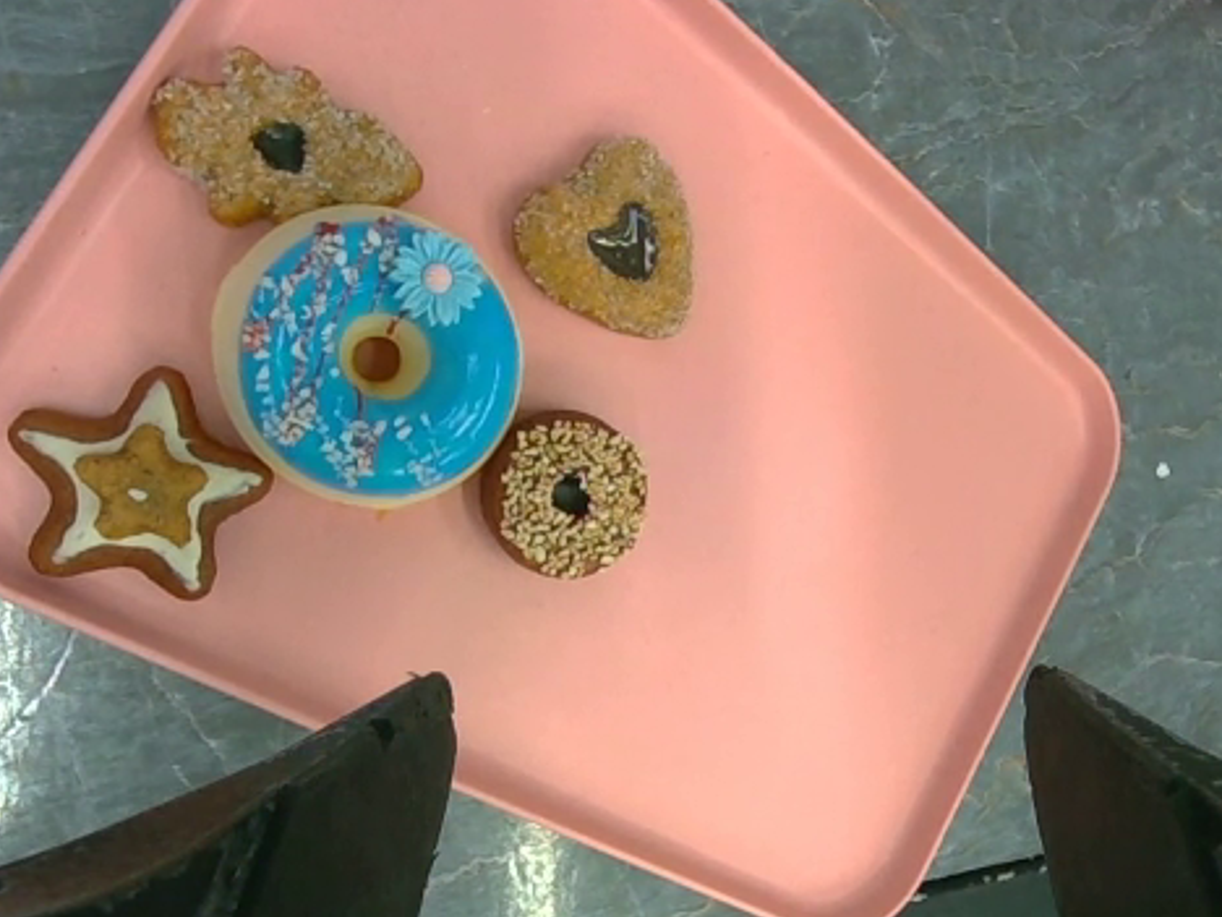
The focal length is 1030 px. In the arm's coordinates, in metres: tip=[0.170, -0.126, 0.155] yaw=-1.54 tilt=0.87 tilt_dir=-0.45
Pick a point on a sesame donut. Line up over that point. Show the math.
Sesame donut: pixel (562, 489)
Going straight down, the gripper lands at: (480, 589)
Gap right in the image ≈ 0.020 m
Gap up in the image ≈ 0.026 m
Image right, in the arm's axes = (cos(yaw), sin(yaw)) = (cos(-1.54), sin(-1.54)) = (0.031, -1.000)
Image up, in the arm's axes = (-sin(yaw), cos(yaw)) = (1.000, 0.031)
Move = gap right × image right + gap up × image up = 0.020 × (0.031, -1.000) + 0.026 × (1.000, 0.031) = (0.027, -0.019) m
New position = tip + move = (0.170, -0.126) + (0.027, -0.019) = (0.197, -0.145) m
Distance to move = √(0.027² + (-0.019)²) = 0.033 m
Already lined up (within 0.02 m)? 0.033 ≥ 0.02, so no
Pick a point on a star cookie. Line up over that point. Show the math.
Star cookie: pixel (144, 487)
Going straight down, the gripper lands at: (480, 589)
Gap right in the image ≈ -0.076 m
Gap up in the image ≈ 0.029 m
Image right, in the arm's axes = (cos(yaw), sin(yaw)) = (cos(-1.54), sin(-1.54)) = (0.031, -1.000)
Image up, in the arm's axes = (-sin(yaw), cos(yaw)) = (1.000, 0.031)
Move = gap right × image right + gap up × image up = -0.076 × (0.031, -1.000) + 0.029 × (1.000, 0.031) = (0.027, 0.077) m
New position = tip + move = (0.170, -0.126) + (0.027, 0.077) = (0.197, -0.049) m
Distance to move = √(0.027² + 0.077²) = 0.082 m
Already lined up (within 0.02 m)? 0.082 ≥ 0.02, so no
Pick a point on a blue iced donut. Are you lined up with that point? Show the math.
Blue iced donut: pixel (364, 338)
Going straight down, the gripper lands at: (480, 589)
Gap right in the image ≈ -0.031 m
Gap up in the image ≈ 0.062 m
Image right, in the arm's axes = (cos(yaw), sin(yaw)) = (cos(-1.54), sin(-1.54)) = (0.031, -1.000)
Image up, in the arm's axes = (-sin(yaw), cos(yaw)) = (1.000, 0.031)
Move = gap right × image right + gap up × image up = -0.031 × (0.031, -1.000) + 0.062 × (1.000, 0.031) = (0.061, 0.033) m
New position = tip + move = (0.170, -0.126) + (0.061, 0.033) = (0.231, -0.093) m
Distance to move = √(0.061² + 0.033²) = 0.069 m
Lined up (within 0.02 m)? 0.069 ≥ 0.02, so no
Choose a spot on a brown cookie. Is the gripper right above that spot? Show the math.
Brown cookie: pixel (604, 239)
Going straight down, the gripper lands at: (480, 589)
Gap right in the image ≈ 0.034 m
Gap up in the image ≈ 0.093 m
Image right, in the arm's axes = (cos(yaw), sin(yaw)) = (cos(-1.54), sin(-1.54)) = (0.031, -1.000)
Image up, in the arm's axes = (-sin(yaw), cos(yaw)) = (1.000, 0.031)
Move = gap right × image right + gap up × image up = 0.034 × (0.031, -1.000) + 0.093 × (1.000, 0.031) = (0.094, -0.031) m
New position = tip + move = (0.170, -0.126) + (0.094, -0.031) = (0.264, -0.157) m
Distance to move = √(0.094² + (-0.031)²) = 0.099 m
Lined up (within 0.02 m)? 0.099 ≥ 0.02, so no
